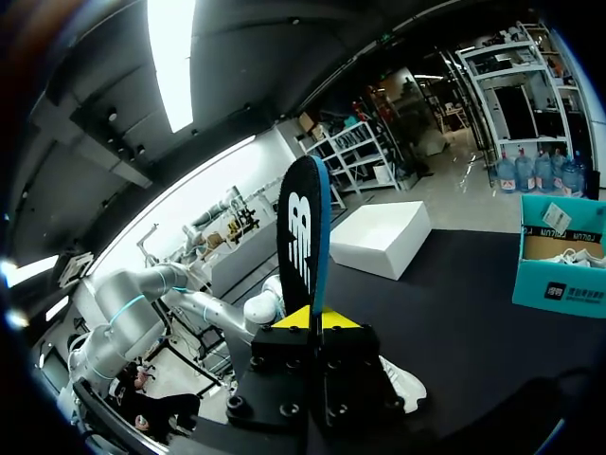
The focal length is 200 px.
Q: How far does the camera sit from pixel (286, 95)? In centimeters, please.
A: About 401.3 cm.
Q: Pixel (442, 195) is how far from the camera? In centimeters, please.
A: It's about 242.1 cm away.
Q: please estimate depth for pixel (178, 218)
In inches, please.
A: Somewhere near 151.7 in.
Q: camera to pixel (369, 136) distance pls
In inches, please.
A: Somewhere near 125.1 in.
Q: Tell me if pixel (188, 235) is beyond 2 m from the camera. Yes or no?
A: no
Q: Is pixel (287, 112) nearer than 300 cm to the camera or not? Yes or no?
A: no
